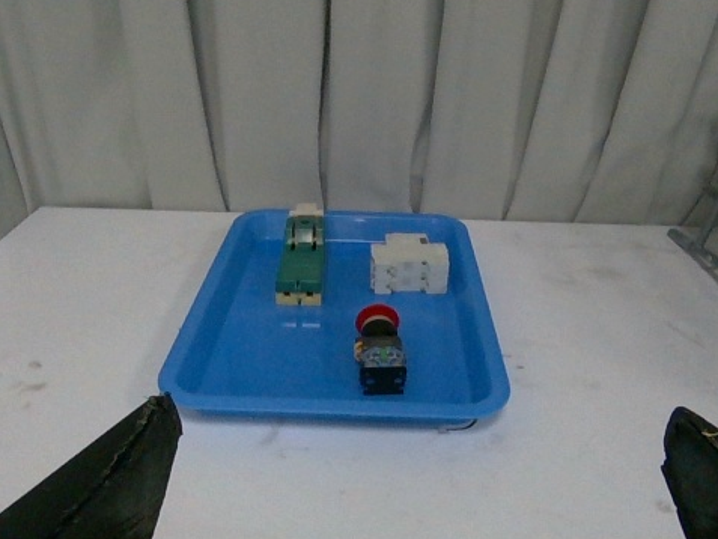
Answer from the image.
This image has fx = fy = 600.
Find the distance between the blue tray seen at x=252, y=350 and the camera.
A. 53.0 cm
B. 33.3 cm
A.
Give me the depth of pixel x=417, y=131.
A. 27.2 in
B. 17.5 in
A.
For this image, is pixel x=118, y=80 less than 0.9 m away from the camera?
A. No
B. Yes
B.
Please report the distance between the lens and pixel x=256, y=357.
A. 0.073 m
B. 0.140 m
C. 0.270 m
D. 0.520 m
D.
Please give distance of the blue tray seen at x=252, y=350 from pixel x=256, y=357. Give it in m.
0.013 m
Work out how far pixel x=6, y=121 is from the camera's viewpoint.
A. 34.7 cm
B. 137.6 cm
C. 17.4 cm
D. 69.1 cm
D.
